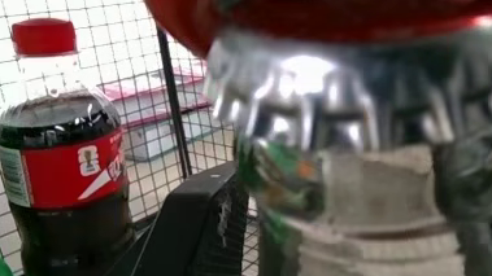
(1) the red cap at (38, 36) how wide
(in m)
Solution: It measures about 0.020m.
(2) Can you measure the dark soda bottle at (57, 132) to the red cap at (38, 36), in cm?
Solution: Around 5.0cm, point to point.
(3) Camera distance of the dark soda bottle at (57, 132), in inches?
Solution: Estimated at 10.5in.
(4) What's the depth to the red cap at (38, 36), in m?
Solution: Roughly 0.248m from the viewpoint.
